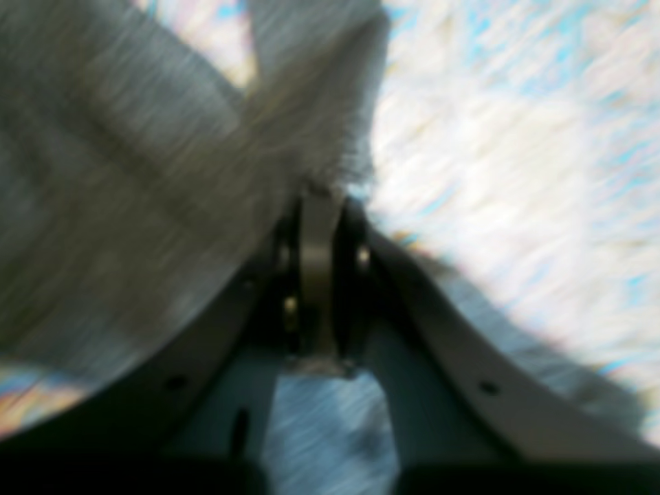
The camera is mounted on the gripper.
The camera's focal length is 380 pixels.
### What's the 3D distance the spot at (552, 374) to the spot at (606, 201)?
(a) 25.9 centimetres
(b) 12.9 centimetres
(b) 12.9 centimetres

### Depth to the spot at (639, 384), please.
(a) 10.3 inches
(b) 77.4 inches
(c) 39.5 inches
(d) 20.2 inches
(a) 10.3 inches

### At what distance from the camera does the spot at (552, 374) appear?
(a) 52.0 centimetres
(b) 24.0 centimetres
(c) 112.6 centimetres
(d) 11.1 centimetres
(b) 24.0 centimetres

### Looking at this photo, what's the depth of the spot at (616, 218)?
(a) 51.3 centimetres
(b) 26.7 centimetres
(b) 26.7 centimetres

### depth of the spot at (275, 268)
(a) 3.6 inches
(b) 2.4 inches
(a) 3.6 inches

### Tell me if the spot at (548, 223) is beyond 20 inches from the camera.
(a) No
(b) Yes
(a) No

